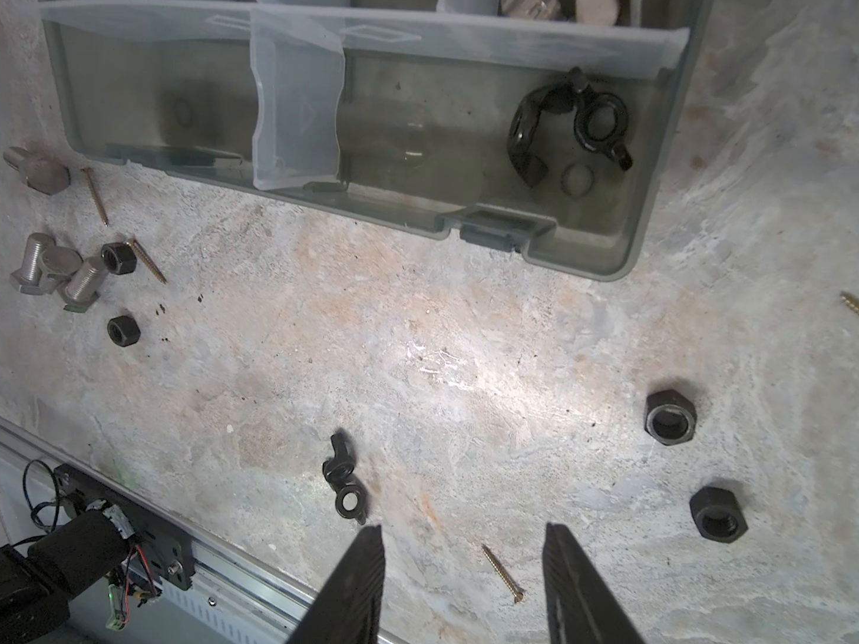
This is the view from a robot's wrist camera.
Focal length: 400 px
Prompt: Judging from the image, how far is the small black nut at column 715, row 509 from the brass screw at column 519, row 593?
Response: 140 mm

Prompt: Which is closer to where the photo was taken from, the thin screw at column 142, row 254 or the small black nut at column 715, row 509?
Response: the small black nut

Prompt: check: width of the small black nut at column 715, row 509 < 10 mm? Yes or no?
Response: no

